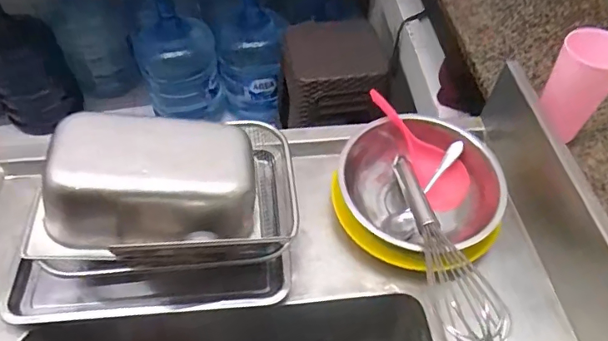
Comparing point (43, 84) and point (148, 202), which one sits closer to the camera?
point (148, 202)

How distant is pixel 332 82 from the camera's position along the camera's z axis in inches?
52.13

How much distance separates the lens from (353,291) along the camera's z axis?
568 millimetres

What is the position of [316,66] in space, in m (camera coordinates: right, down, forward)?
(0.045, -0.364, 1.654)

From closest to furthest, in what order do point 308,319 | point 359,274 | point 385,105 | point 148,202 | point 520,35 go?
point 148,202 < point 359,274 < point 385,105 < point 308,319 < point 520,35

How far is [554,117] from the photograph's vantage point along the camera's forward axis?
65.4cm

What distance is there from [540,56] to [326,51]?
888 mm

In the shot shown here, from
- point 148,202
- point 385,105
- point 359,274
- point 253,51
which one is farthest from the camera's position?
point 253,51

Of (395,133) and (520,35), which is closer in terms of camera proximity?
(395,133)

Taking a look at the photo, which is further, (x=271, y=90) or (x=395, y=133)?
(x=271, y=90)

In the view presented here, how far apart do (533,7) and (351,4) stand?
2.968 ft

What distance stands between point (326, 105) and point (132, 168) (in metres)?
0.905

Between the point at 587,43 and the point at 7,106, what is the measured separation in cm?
183.1

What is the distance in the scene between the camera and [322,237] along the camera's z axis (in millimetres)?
609

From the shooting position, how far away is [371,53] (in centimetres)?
165.1

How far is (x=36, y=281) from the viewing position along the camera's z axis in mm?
558

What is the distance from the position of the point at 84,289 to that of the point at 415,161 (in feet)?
1.481

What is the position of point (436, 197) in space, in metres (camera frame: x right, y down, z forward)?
(0.183, 0.037, 0.658)

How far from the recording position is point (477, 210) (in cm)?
60.7

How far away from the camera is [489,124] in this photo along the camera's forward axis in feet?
2.349

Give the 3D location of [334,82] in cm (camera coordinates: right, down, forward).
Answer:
(8.5, -24.5, 132.4)

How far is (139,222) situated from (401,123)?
361 mm

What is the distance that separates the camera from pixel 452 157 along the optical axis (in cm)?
64.9
